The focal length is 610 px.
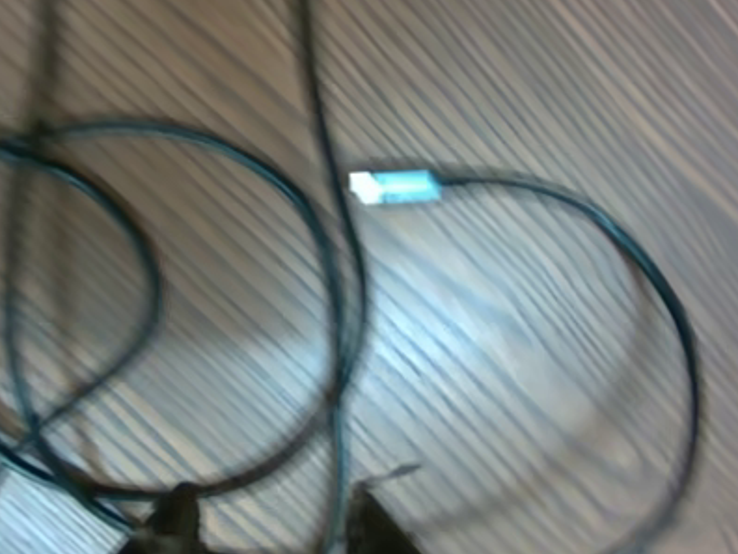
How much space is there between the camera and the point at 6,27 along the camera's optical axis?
0.19 meters

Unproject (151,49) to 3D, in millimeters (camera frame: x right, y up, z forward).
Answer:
(-75, 79, 203)

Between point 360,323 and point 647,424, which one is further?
point 647,424

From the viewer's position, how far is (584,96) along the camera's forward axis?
0.24 metres

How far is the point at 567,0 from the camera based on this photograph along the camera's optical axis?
23.1cm

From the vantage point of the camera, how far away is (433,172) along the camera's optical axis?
0.742ft

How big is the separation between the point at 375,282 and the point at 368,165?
0.04 m

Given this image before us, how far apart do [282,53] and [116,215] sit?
0.08 meters

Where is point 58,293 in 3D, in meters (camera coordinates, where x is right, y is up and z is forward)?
(-0.113, -0.006, 0.207)

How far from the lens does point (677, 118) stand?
24.5 cm

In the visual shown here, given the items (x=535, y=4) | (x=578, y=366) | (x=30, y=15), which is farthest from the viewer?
(x=578, y=366)

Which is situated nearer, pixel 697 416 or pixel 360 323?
pixel 360 323

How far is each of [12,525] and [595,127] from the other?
26.8 centimetres

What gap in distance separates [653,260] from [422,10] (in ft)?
0.42

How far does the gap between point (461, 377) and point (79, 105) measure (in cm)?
17.3

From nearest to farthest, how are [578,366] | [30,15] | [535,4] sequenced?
1. [30,15]
2. [535,4]
3. [578,366]

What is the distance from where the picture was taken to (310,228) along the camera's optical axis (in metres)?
0.22

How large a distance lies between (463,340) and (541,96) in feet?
0.31

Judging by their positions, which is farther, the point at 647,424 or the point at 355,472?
the point at 647,424

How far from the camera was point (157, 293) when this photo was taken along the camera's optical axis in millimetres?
214

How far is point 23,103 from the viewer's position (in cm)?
19.6

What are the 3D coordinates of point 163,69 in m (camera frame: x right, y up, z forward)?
(-0.072, 0.072, 0.205)

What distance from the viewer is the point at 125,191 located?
0.679 ft
